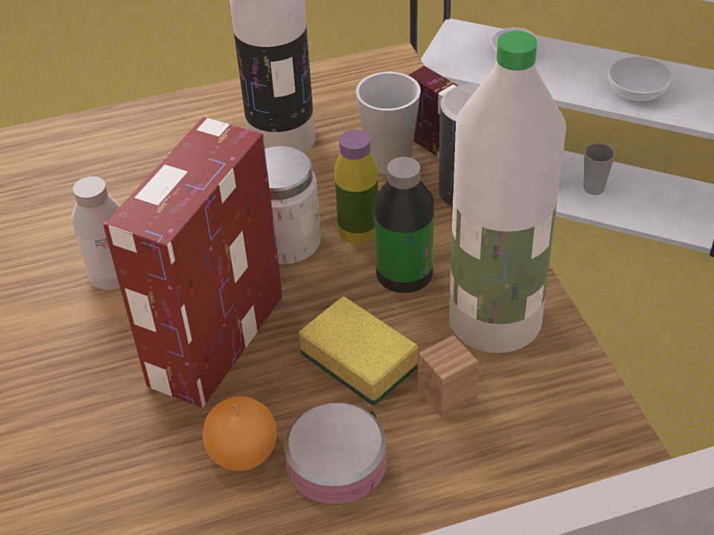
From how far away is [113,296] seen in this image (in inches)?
43.39

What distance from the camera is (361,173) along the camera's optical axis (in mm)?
1080

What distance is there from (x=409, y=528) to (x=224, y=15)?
7.967ft

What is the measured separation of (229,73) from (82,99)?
381 mm

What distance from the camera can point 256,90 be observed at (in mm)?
1176

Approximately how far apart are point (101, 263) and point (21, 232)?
141mm

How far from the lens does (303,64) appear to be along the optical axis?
1.172 meters

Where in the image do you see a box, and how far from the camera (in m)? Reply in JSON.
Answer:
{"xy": [198, 258], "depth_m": 0.908}

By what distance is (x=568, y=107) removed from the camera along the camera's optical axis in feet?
7.479

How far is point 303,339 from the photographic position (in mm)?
1019

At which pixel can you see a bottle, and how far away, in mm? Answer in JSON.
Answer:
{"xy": [404, 229], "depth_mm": 1030}

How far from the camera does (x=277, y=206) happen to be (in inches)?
41.83

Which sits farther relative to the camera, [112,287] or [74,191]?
[112,287]

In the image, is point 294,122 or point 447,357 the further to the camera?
point 294,122

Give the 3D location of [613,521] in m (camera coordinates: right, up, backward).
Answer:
(0.117, -0.116, -0.508)

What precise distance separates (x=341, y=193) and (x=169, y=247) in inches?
11.07

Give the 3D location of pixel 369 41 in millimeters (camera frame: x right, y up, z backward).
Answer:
(33, 609, -3003)

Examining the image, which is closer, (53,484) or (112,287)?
(53,484)

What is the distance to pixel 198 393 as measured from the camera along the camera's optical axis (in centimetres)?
98.5
